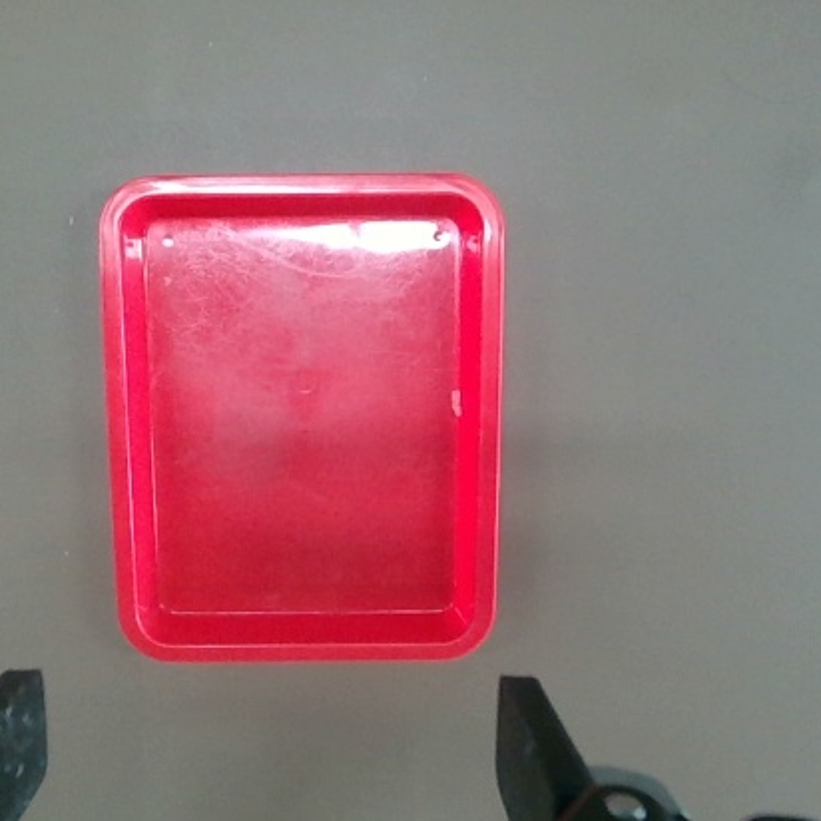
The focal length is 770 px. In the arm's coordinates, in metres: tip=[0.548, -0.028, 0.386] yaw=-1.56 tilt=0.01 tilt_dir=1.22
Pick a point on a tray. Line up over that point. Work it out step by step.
Tray: pixel (301, 419)
Spot straight below the gripper: (314, 433)
Gap right in the picture ≈ -0.009 m
Gap up in the picture ≈ 0.011 m
Picture right, in the arm's axes = (cos(yaw), sin(yaw)) = (cos(-1.56), sin(-1.56)) = (0.011, -1.000)
Picture up, in the arm's axes = (-sin(yaw), cos(yaw)) = (1.000, 0.011)
Move = gap right × picture right + gap up × picture up = -0.009 × (0.011, -1.000) + 0.011 × (1.000, 0.011) = (0.011, 0.009) m
Target = tip + move = (0.548, -0.028) + (0.011, 0.009) = (0.559, -0.019) m
Distance to move = √(0.011² + 0.009²) = 0.014 m
Lined up before moving (within 0.02 m)? 0.014 < 0.02, so yes
